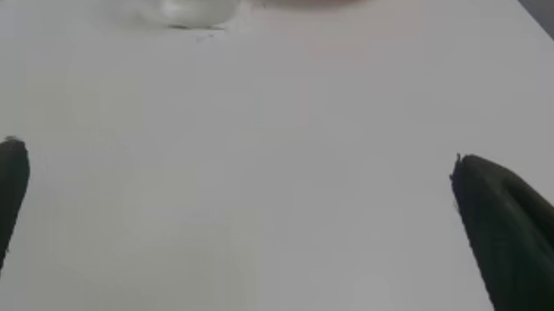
Compute the depth of the spot at [517, 13] in camera coordinates. (Unit: cm) -> About 53.5 centimetres
What is the distance between the camera and the spot at [547, 163] in cm? -> About 36.9 centimetres
Of the spot at [18, 126] and the spot at [457, 68], which lies nearer to the camera? -> The spot at [18, 126]
Please tell me the depth of the spot at [553, 23] as seen from the camera. (Unit: cm) -> About 78.1 centimetres
Where along the depth axis is the spot at [207, 253], counting from the camera in cm? -> About 28.5 centimetres
Based on this photo, what's the distance between the spot at [18, 126] and the spot at [553, 23] in cm? -> About 67.8 centimetres
